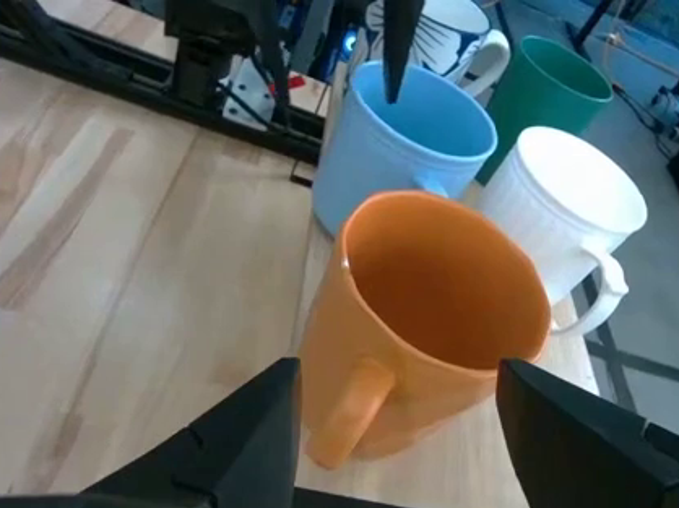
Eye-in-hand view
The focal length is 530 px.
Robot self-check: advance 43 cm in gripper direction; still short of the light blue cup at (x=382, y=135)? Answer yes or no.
No.
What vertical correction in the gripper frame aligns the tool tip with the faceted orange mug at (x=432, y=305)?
3.8 cm down.
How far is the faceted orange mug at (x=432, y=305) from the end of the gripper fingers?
Approximately 13.7 cm.
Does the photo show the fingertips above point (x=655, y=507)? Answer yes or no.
Yes.
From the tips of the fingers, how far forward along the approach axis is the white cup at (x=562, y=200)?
Approximately 18.1 cm.
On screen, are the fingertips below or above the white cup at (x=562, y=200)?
Below.
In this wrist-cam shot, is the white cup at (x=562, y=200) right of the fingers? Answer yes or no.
Yes.
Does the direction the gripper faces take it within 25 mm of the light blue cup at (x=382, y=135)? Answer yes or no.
No.
